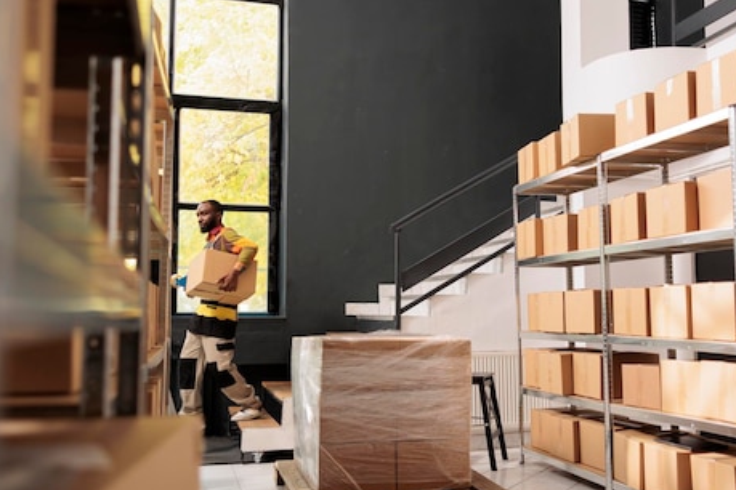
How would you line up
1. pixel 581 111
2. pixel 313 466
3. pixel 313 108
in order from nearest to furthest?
1. pixel 313 466
2. pixel 581 111
3. pixel 313 108

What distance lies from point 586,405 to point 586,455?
372 mm

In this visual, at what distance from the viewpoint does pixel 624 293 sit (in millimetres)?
4871

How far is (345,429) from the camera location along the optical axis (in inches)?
171

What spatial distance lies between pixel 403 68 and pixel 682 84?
4.84 meters

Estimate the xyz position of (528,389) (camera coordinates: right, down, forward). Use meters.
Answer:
(1.29, 1.17, 6.05)

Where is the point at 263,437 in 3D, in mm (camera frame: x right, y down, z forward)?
(-856, 1595, 6326)

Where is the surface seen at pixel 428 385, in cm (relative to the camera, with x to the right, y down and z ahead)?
(36, 83, 446)

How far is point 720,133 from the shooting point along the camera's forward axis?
14.5 feet

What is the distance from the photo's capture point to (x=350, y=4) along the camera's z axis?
867cm

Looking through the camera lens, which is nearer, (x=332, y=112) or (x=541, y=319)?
(x=541, y=319)

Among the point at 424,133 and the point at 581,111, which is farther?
the point at 424,133

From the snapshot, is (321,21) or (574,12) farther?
(321,21)

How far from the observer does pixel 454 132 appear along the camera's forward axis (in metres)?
8.97

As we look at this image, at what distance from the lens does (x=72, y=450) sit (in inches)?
27.8

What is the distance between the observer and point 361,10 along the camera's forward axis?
8720mm

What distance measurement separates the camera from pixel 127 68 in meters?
1.37

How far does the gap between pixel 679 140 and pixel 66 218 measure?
15.1ft

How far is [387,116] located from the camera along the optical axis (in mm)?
8737

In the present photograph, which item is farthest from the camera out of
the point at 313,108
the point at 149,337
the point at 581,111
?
the point at 313,108

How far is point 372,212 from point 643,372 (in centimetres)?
439

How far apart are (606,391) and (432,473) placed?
53.1 inches

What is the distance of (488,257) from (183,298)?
3.17m
